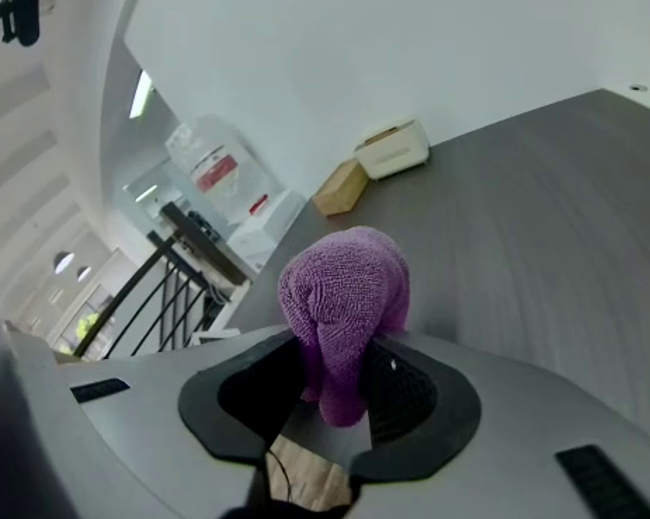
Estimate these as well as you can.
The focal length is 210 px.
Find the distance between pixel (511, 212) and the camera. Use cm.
About 27.8 cm.
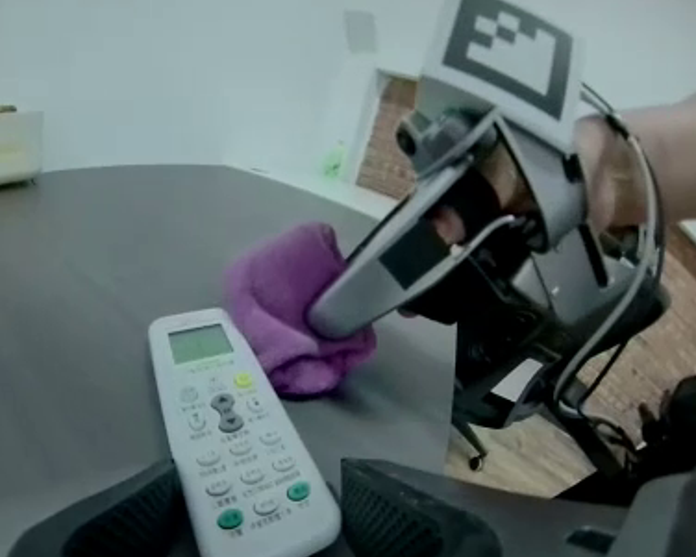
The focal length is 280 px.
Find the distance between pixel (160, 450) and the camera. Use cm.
About 8.1 cm.
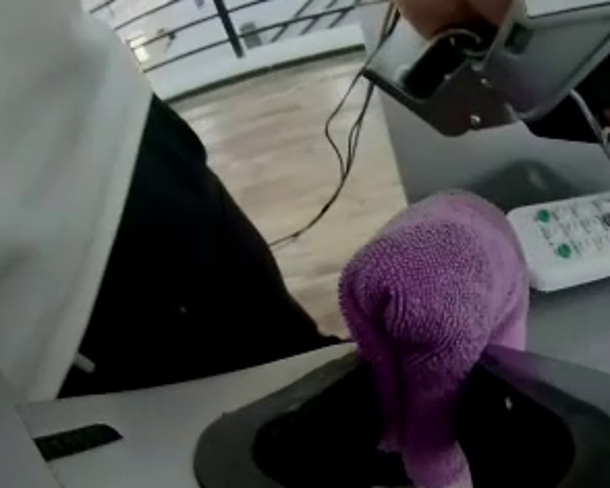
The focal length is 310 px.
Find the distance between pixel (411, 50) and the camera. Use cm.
About 12.1 cm.
